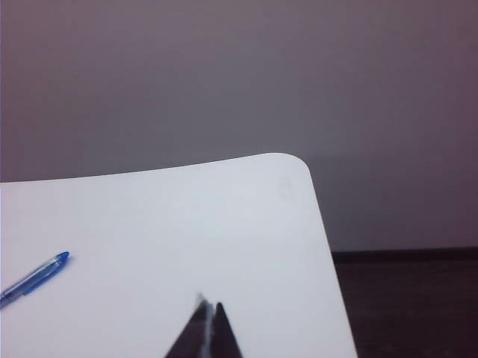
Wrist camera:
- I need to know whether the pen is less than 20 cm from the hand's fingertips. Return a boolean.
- False
